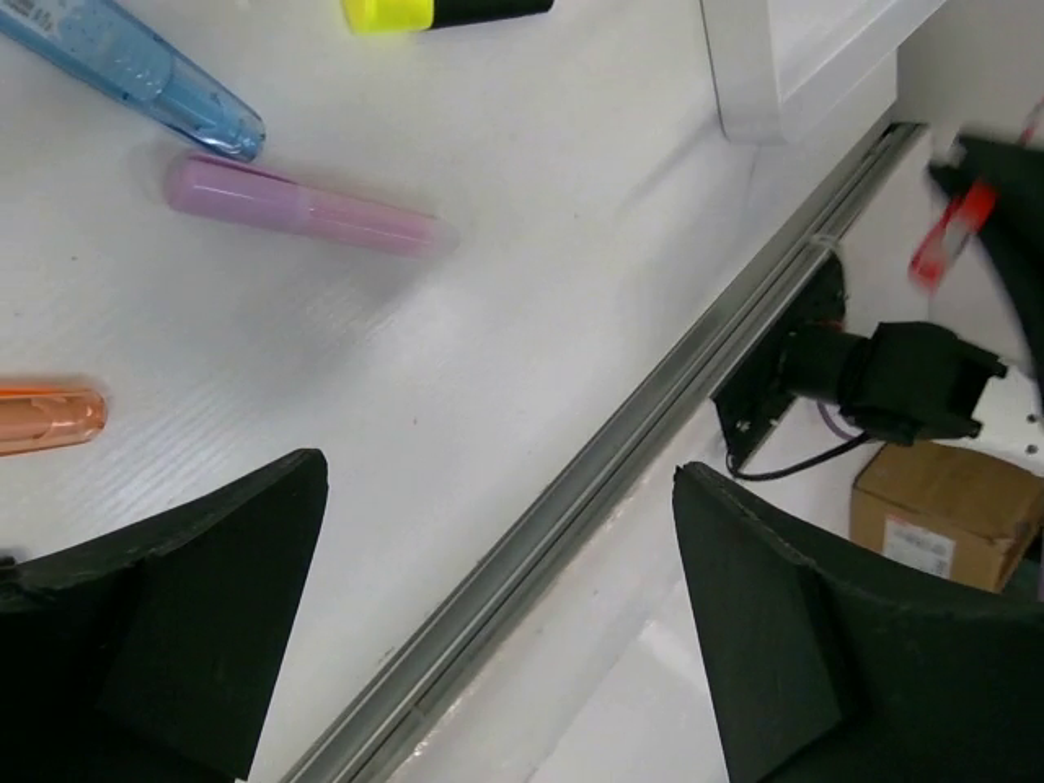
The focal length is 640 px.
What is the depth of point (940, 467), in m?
0.77
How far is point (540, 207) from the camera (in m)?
0.34
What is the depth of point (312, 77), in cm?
24.6
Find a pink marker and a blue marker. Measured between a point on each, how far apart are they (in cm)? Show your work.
Pink marker: pixel (207, 186), depth ≈ 21.9 cm
Blue marker: pixel (92, 39), depth ≈ 19.1 cm
Difference across the image ≈ 4.1 cm
Depth difference = 21.9 - 19.1 = 2.8 cm
Straight-line distance = sqrt(difference across the image^2 + depth difference^2) = sqrt(4.1^2 + 2.8^2) = 5.0 cm
